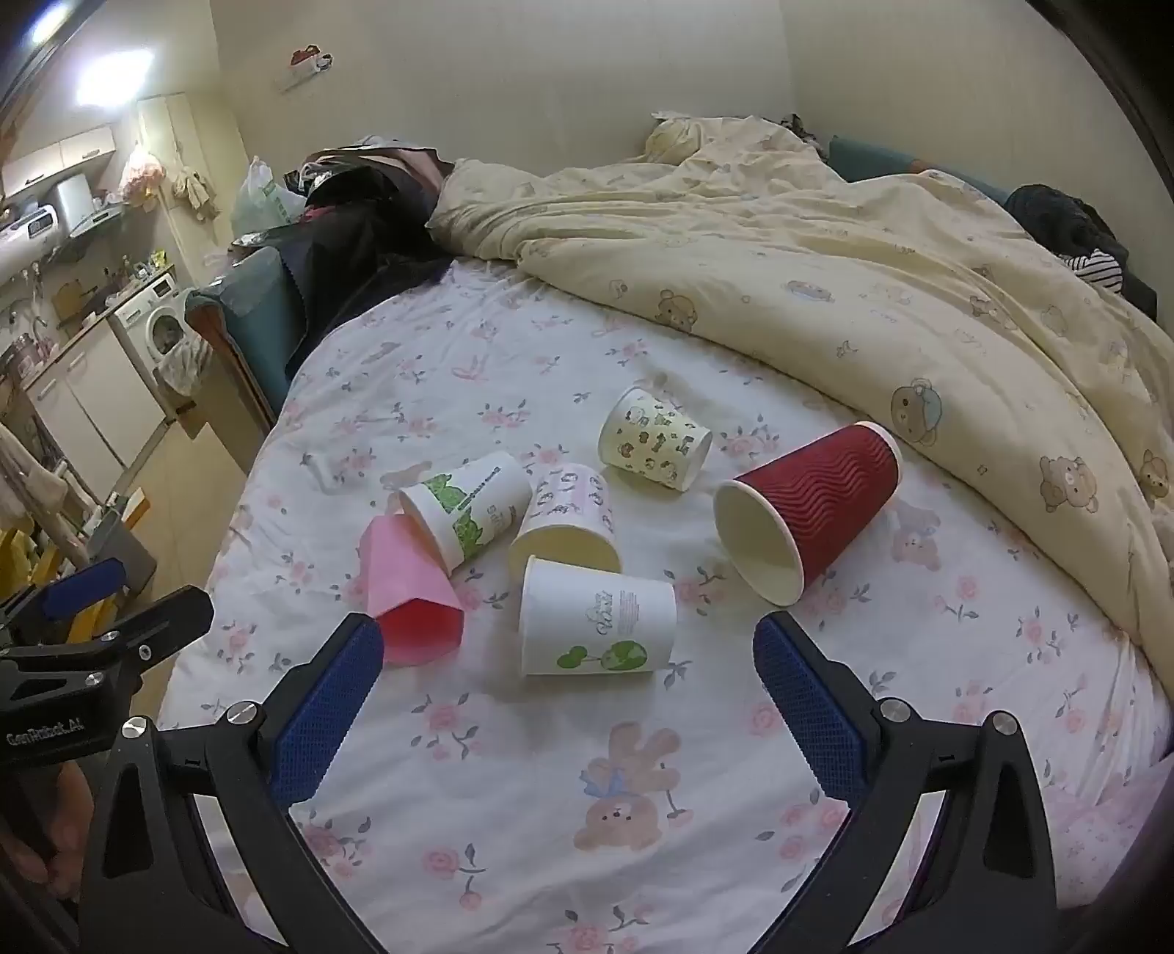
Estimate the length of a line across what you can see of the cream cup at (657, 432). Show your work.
Actual size ≈ 6.0 cm
Opposite edges: (640, 476), (669, 403)
Size in the image = √((669 − 640)² + (476 − 403)²) = 79 px
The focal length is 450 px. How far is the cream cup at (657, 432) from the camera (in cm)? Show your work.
Distance from the camera = focal length × actual size ÷ size in the image = 450 × 6.0 ÷ 79 = 34.2 cm
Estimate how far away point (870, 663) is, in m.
0.21
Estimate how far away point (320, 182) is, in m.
0.85
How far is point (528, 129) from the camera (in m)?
1.16
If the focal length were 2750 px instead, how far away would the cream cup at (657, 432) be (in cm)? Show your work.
Distance from the camera = focal length × actual size ÷ size in the image = 2750 × 6.0 ÷ 79 = 208.9 cm
